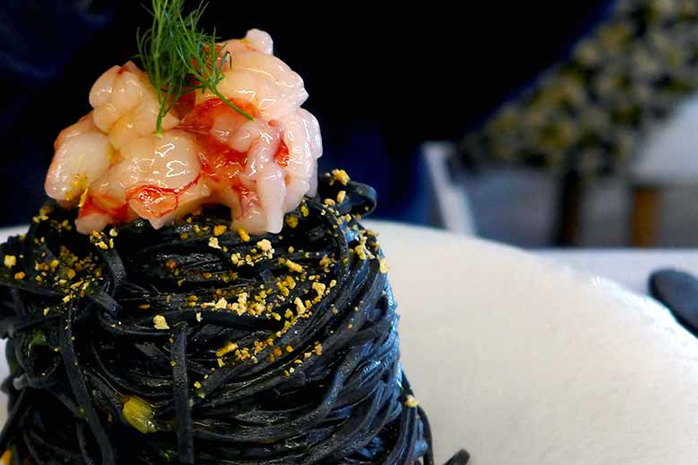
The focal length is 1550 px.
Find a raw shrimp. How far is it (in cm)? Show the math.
Location: (191, 147)
Edges: (49, 172), (317, 124)
Apparent size = √((317 - 49)² + (172 - 124)²) = 272 px
Real size ≈ 4.6 cm
Depth = focal length · real size / apparent size = 1550 · 4.6 / 272 = 26.2 cm
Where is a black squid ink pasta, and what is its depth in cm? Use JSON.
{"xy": [212, 397], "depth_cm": 26.3}
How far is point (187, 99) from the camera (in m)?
0.268
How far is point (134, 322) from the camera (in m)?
0.267
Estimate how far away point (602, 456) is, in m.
0.267
